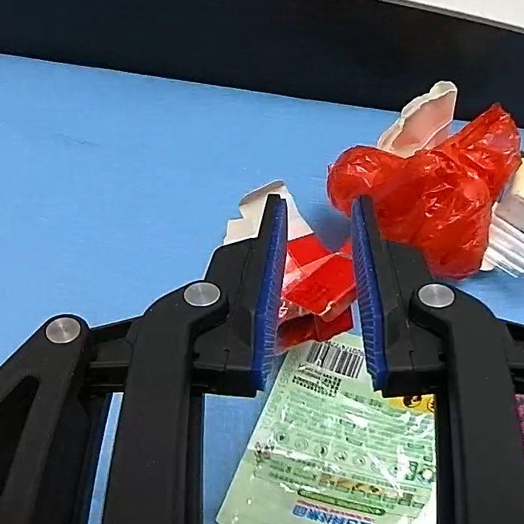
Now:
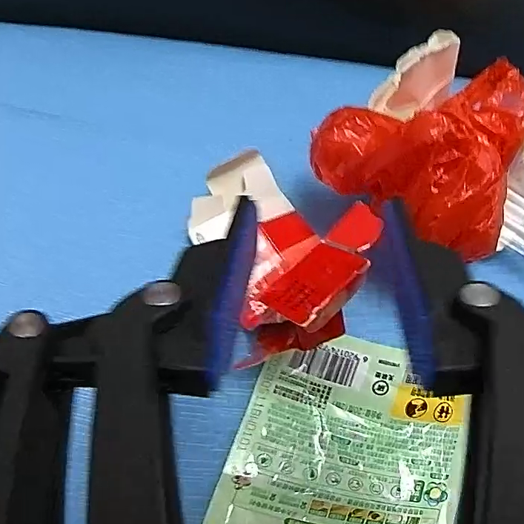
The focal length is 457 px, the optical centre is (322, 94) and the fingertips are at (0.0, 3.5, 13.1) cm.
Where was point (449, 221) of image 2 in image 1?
[440, 241]
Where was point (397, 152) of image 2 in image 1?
[398, 184]
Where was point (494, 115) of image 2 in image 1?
[484, 153]
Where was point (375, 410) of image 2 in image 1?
[377, 400]
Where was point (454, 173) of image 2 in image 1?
[445, 201]
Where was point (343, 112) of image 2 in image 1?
[355, 151]
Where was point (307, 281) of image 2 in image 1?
[323, 282]
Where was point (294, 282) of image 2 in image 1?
[313, 284]
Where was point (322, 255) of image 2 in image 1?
[336, 263]
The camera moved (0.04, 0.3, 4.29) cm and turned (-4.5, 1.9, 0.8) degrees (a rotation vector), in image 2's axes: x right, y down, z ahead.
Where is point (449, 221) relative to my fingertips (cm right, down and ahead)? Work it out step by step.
Match in image 1: (440, 241)
Lens distortion: significant, but it mostly cancels in the depth
Without the rotation = (440, 241) rotated by (4.5, -1.9, -0.8) degrees = (423, 200)
Parallax in x = 423 - 449 = -26 px
Pixels from centre = 423 - 322 = 101 px
Depth = (focal length × move right - pixels from centre × move ahead) / parallax = (457 × 0.04 - 101 × 4.29) / (-26) = (18.28 - 433.29) / (-26) = -415.01 / (-26) = 16.0 cm
Right of the camera ≈ 4.7 cm
Down from the camera ≈ 4.7 cm
From the fingertips = (right, down, depth) - fingertips = (4.7, 4.7, 16.0) - (0.0, 3.5, 13.1) = (4.7, 1.2, 2.9) cm
Between the fingers? no
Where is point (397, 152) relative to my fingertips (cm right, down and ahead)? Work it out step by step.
Match in image 1: (398, 184)
Lens distortion: small
Without the rotation = (398, 184) rotated by (4.5, -1.9, -0.8) degrees = (383, 146)
Parallax in x = 383 - 397 = -14 px
Pixels from centre = 383 - 322 = 61 px
Depth = (focal length × move right - pixels from centre × move ahead) / parallax = (457 × 0.04 - 61 × 4.29) / (-14) = (18.28 - 261.69) / (-14) = -243.41 / (-14) = 17.4 cm
Right of the camera = (x - centre x) × depth / focal length = (397 - 322) × 17.4 / 457 = 2.9 cm
Down from the camera = (y - centre y) × depth / focal length = (152 - 94) × 17.4 / 457 = 2.2 cm
From the fingertips = (right, down, depth) - fingertips = (2.9, 2.2, 17.4) - (0.0, 3.5, 13.1) = (2.9, -1.3, 4.3) cm
Between the fingers? no
